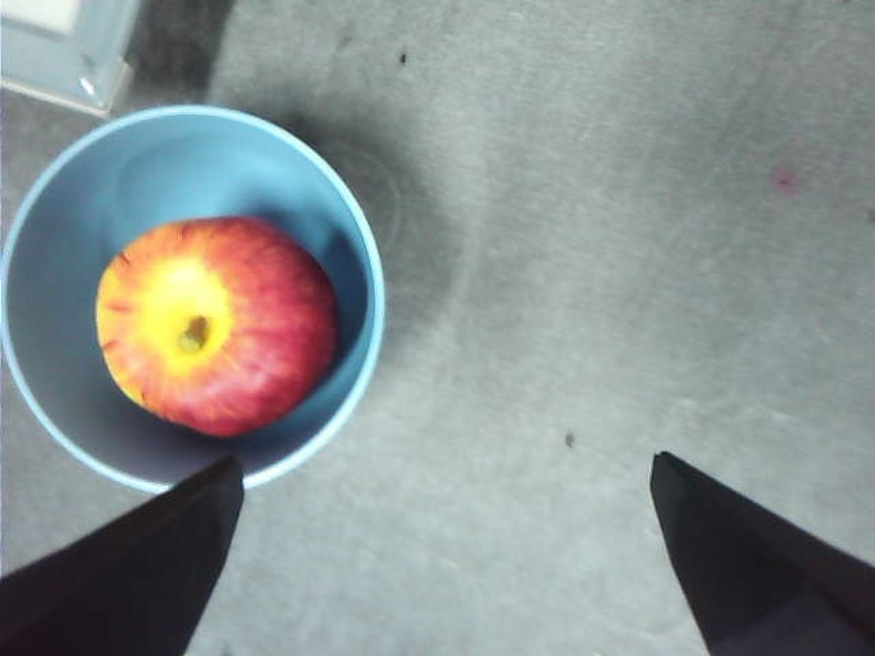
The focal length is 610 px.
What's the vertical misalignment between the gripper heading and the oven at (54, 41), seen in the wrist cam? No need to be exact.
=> Up 0.09 m.
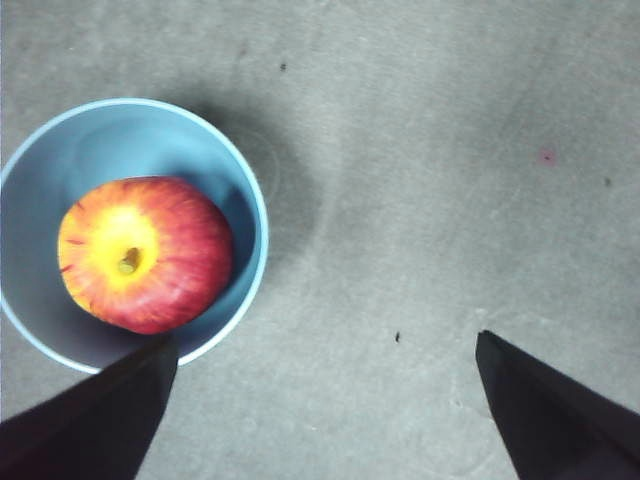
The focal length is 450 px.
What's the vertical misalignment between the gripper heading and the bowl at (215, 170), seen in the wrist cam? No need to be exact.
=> Up 0.02 m.
